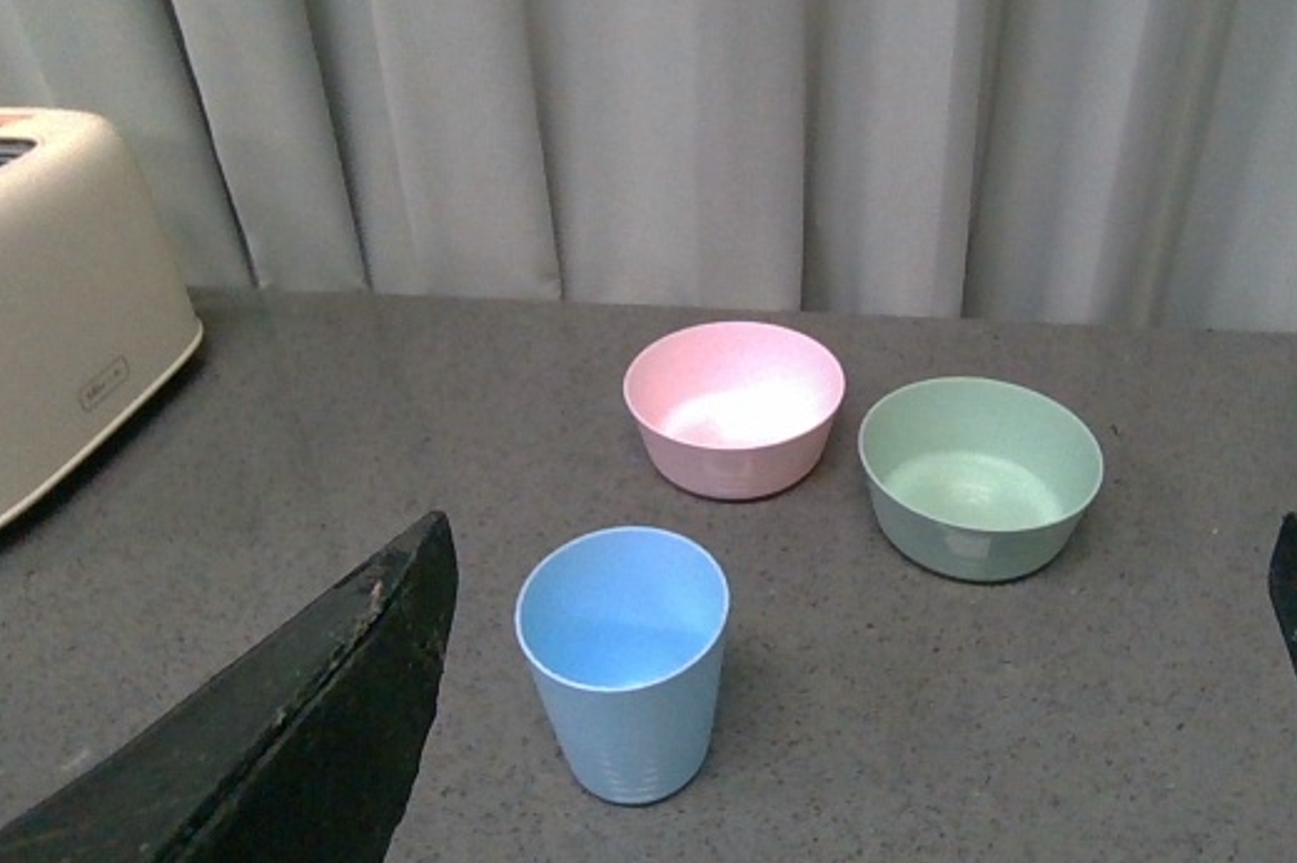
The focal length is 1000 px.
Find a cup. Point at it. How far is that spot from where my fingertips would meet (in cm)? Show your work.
Where the fingertips would meet: at (840, 539), depth ≈ 10.0 cm
Cup: at (624, 609), depth ≈ 40.8 cm
Forward = object depth − fingertip depth = 40.8 − 10.0 = 30.8 cm
Right of the fingertips ≈ -6.4 cm
Down from the fingertips ≈ 9.8 cm
Straight-line distance = √(forward² + right² + down²) = √(30.8² + (-6.4)² + 9.8²) = 32.9 cm
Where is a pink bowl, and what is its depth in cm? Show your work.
Pixel: (737, 402)
Edges: (629, 410), (836, 410)
Size in pixels = 836 − 629 = 207 px
True size ≈ 11.4 cm
Depth = focal length × true size / size in pixels = 1000 × 11.4 / 207 = 55.1 cm
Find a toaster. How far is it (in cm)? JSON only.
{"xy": [81, 323], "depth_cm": 53.3}
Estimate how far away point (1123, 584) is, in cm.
47.6
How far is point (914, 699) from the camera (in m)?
0.419
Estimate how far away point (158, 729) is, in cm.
6.9
